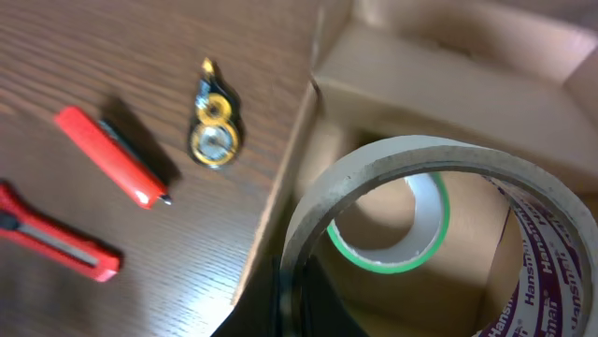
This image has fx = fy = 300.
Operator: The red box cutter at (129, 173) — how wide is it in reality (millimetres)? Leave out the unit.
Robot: 23
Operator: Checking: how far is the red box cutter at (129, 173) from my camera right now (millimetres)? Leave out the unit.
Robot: 239
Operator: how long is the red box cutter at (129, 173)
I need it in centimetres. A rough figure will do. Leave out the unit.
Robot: 10
